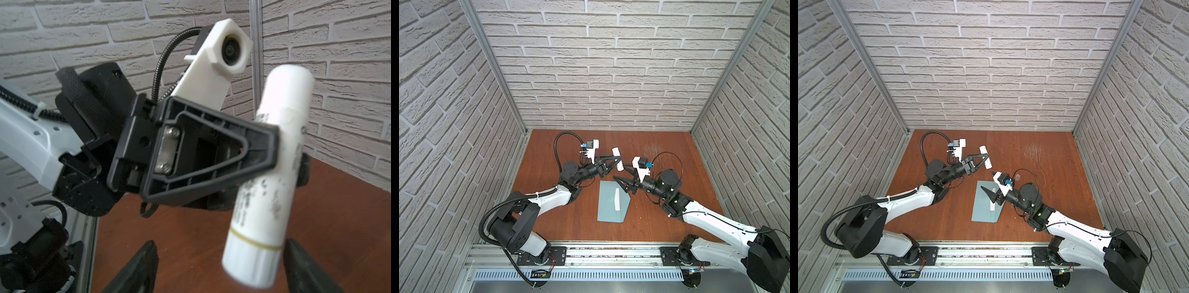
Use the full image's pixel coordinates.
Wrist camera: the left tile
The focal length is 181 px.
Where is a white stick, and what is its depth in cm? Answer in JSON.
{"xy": [269, 185], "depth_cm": 7.5}
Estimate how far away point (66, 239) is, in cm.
35.0
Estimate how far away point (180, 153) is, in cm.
11.0
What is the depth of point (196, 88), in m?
0.154
